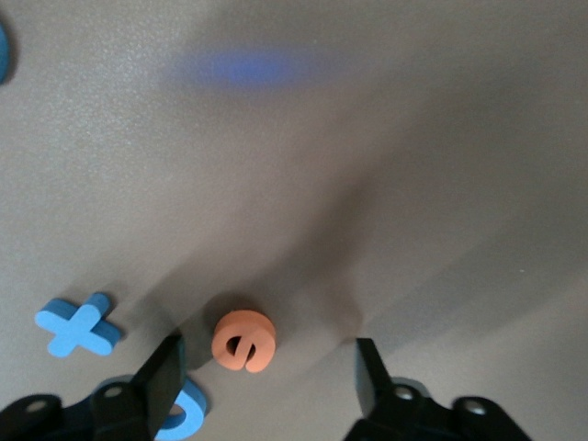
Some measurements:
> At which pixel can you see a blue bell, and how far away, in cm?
Not visible.
> Where in the image do you see the blue plus, and how far from the camera (in cm)?
78,327, 13.5 centimetres
